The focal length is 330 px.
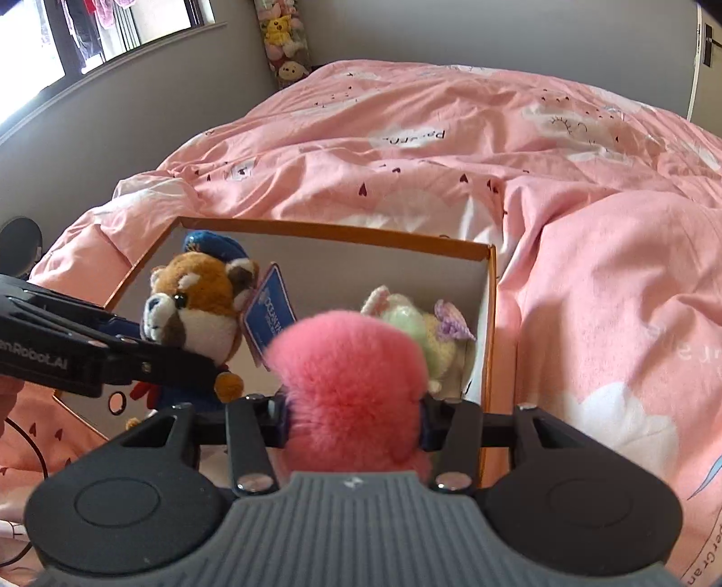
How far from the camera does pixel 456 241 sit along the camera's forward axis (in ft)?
0.778

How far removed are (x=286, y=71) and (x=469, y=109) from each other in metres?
1.701

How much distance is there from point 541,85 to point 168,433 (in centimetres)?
110.3

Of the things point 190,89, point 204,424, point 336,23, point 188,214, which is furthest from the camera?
point 336,23

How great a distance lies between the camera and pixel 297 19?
148.5 cm

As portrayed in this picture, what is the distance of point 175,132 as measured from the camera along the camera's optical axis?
1369 millimetres

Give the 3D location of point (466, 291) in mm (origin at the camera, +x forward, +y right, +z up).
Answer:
(262, 89, 12)

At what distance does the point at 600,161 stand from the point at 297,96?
2.617 ft

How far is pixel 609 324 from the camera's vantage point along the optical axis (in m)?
0.173

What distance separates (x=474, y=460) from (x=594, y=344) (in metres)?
0.169

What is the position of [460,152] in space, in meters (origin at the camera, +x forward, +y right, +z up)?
(0.511, 0.179, 0.257)

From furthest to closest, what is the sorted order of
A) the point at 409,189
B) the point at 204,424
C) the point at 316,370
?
the point at 409,189
the point at 316,370
the point at 204,424

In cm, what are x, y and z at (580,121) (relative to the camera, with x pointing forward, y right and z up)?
(49.2, 45.1, 36.7)

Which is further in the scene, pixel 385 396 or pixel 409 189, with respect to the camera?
pixel 409 189

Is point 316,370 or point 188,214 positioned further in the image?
point 188,214

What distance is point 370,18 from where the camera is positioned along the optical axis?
1427 millimetres

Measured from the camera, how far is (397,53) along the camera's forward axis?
1.559 meters

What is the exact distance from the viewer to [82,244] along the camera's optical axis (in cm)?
35.4

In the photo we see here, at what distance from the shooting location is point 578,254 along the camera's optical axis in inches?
9.34

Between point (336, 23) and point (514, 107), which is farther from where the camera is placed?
point (336, 23)

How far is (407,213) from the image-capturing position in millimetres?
363

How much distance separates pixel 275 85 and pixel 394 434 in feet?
7.696

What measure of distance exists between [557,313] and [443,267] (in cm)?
9.5
